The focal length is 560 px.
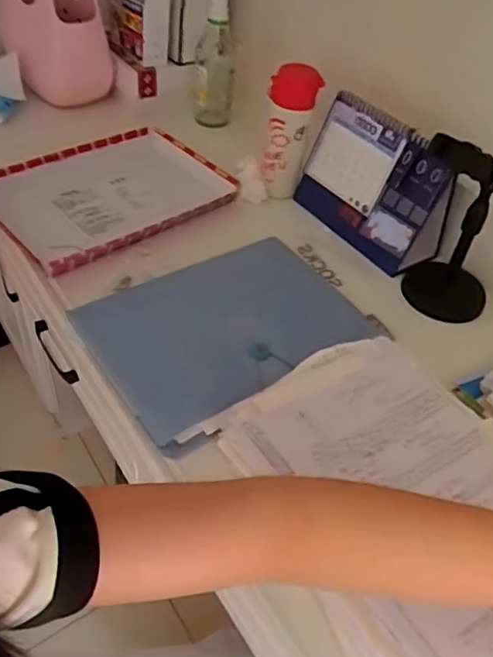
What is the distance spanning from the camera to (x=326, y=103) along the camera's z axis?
2.638ft

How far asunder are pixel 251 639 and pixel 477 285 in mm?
527

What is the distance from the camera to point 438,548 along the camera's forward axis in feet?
0.989

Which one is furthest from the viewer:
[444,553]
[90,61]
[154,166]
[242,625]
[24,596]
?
[90,61]

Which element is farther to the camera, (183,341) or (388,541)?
(183,341)

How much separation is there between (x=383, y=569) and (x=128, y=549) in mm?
137

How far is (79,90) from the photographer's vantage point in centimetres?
107.9

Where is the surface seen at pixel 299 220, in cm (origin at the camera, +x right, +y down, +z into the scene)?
(8.0, -16.5, 86.1)

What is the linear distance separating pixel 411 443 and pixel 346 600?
0.153 m

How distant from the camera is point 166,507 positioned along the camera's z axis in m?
0.303

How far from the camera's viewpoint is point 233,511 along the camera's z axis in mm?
310

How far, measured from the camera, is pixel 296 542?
0.305 meters

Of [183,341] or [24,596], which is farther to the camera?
[183,341]

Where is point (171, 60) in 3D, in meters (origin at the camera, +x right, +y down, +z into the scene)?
(-0.137, -0.488, 1.018)

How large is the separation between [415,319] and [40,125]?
29.71 inches

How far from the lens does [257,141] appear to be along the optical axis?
3.509 ft

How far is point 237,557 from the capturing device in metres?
0.303

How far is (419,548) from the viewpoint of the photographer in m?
0.303

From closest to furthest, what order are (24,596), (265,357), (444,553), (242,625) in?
(24,596)
(444,553)
(242,625)
(265,357)

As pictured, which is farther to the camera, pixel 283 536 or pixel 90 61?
pixel 90 61

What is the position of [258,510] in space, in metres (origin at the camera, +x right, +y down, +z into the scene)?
(0.007, 0.100, 0.311)

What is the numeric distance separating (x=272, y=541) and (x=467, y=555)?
3.99 inches

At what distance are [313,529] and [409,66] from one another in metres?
0.656
